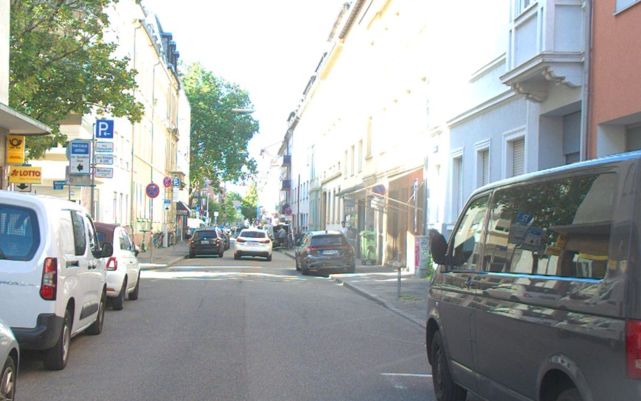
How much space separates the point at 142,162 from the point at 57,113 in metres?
18.5

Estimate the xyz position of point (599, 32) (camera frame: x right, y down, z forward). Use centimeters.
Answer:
(453, -260, 1441)

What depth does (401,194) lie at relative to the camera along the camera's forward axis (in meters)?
31.8

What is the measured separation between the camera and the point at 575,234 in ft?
16.6

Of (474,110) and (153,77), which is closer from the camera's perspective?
(474,110)

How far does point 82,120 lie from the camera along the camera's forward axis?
108 feet

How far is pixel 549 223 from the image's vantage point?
5530 millimetres

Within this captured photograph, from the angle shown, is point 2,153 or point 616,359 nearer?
point 616,359

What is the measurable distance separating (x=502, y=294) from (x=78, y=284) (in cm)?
494

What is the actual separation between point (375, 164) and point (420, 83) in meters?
8.73

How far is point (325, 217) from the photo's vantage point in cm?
6136

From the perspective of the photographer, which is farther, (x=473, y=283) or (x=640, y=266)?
(x=473, y=283)

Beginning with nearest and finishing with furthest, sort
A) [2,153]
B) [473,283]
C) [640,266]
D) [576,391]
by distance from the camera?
[640,266] < [576,391] < [473,283] < [2,153]

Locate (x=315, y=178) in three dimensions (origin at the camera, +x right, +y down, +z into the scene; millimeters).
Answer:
(-409, -1551, 65727)

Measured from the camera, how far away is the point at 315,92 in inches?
2759

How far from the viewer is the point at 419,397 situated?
807cm

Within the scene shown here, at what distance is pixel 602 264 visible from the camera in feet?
15.2

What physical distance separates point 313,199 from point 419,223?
37.6 metres

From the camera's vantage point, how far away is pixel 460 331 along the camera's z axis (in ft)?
23.8

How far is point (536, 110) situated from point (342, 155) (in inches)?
1284

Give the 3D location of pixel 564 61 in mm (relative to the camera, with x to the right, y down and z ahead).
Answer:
(4165, -2260, 15069)

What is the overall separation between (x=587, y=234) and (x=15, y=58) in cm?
2149

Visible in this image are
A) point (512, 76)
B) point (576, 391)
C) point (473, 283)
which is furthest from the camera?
point (512, 76)
